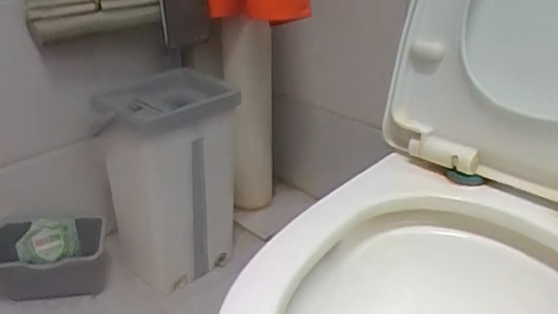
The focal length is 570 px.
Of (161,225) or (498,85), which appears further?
(161,225)

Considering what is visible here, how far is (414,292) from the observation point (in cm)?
74.6

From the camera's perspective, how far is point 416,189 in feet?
2.442

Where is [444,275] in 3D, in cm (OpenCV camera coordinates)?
(21.4, 15.2, 74.0)

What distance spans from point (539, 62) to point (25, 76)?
84.5 centimetres

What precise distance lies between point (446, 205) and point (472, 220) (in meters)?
0.036

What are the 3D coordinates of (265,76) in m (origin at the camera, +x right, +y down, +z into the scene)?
(-0.033, -0.191, 1.362)

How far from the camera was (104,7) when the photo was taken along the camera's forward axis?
39.64 inches

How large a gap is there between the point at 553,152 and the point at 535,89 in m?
0.249

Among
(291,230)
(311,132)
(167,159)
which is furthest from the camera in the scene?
(311,132)

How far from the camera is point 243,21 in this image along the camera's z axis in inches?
46.24

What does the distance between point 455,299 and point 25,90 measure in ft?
2.594

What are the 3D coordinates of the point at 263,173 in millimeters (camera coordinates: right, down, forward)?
(-36, 40, 1342)

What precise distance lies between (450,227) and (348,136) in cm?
66.5

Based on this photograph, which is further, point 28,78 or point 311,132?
point 311,132

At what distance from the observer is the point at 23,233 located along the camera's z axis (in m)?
1.049

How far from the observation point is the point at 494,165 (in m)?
0.716

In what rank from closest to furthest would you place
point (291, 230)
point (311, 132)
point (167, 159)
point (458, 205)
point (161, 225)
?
point (291, 230), point (458, 205), point (167, 159), point (161, 225), point (311, 132)

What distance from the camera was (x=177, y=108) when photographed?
97.8cm

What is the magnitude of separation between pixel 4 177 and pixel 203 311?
44.0 cm

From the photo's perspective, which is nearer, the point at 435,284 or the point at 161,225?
the point at 435,284

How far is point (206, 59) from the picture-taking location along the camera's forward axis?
130.1 cm

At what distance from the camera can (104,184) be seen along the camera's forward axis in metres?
1.084
